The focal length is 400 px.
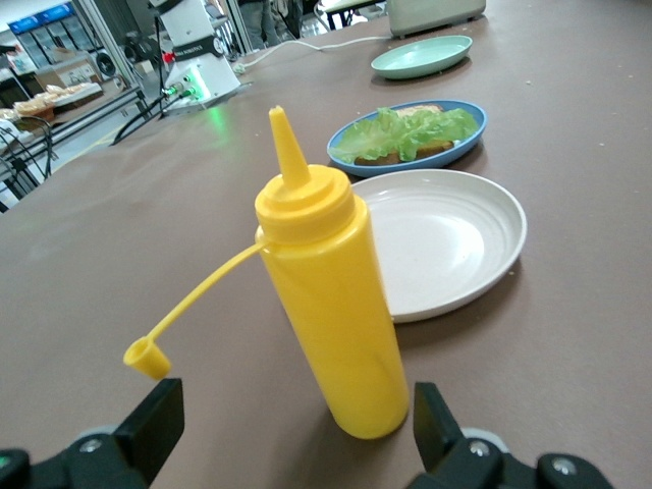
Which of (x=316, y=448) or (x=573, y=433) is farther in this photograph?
(x=316, y=448)

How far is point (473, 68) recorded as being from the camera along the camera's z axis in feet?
2.30

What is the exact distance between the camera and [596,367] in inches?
8.62

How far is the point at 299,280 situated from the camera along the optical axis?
0.486 ft

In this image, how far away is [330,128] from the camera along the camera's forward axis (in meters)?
0.65

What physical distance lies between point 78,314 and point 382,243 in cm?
31.6

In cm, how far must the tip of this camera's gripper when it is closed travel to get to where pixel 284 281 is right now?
4.8

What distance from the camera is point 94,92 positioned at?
198.2 cm

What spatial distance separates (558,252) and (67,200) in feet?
2.54

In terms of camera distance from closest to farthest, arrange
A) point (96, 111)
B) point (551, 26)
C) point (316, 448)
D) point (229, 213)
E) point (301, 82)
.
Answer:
point (316, 448), point (229, 213), point (551, 26), point (301, 82), point (96, 111)

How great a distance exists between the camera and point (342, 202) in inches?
5.39

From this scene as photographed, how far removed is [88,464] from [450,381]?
7.62 inches

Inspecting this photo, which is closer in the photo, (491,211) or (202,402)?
(202,402)

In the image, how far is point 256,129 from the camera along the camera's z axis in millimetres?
744

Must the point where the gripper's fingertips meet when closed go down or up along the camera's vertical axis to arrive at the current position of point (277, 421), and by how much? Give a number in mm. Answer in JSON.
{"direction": "down", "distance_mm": 49}

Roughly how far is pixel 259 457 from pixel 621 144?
0.43 meters

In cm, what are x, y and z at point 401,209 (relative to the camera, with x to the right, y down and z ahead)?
(7.2, -3.6, 38.7)

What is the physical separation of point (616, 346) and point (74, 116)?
2.08 meters

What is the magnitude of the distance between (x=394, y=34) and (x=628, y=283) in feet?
3.33

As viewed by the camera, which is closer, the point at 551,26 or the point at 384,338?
the point at 384,338

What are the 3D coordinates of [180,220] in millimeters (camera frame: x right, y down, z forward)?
(-193, -33, 514)

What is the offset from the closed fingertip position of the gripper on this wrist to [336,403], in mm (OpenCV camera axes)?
(15, 21, 38)

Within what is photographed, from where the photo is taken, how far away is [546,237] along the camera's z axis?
0.31 m

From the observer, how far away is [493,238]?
314 mm

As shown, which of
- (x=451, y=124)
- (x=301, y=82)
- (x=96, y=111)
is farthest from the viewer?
(x=96, y=111)

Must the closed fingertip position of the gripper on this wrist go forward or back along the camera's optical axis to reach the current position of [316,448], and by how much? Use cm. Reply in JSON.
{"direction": "forward", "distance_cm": 6.0}

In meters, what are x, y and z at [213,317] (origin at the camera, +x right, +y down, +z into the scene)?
(-0.100, 0.062, 0.341)
